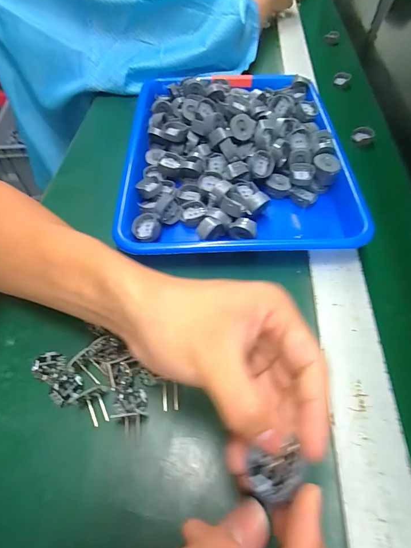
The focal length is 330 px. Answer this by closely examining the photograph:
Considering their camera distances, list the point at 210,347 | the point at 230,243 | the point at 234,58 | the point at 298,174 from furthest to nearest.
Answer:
1. the point at 234,58
2. the point at 298,174
3. the point at 230,243
4. the point at 210,347

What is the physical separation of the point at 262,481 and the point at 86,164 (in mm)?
549

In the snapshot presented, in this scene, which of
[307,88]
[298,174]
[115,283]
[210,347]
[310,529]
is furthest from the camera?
[307,88]

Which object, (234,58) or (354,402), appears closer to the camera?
(354,402)

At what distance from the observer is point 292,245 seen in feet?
0.98

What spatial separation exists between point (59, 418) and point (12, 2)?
0.58 m

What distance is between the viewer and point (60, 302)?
230mm

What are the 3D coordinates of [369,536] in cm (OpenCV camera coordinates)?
(10.0, 16.0, 19.6)

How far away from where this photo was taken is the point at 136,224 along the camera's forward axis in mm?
333

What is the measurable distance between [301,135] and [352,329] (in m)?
0.22

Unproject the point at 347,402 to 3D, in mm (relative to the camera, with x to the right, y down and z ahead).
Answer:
(107, 96, 242)

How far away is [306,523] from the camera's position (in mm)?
123

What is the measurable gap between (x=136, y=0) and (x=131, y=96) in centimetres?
12.1

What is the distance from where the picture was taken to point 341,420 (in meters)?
0.23

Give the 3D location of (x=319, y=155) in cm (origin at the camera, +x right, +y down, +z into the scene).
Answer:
(12.4, -12.8, 34.8)

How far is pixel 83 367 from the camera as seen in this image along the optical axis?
259 mm

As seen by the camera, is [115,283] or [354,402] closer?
[115,283]

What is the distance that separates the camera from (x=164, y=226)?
34.0 centimetres

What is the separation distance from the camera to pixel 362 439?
0.23 metres

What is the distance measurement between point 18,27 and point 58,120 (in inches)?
5.28

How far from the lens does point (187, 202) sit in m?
0.34

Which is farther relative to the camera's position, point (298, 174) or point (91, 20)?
point (91, 20)

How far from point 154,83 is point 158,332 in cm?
44.5
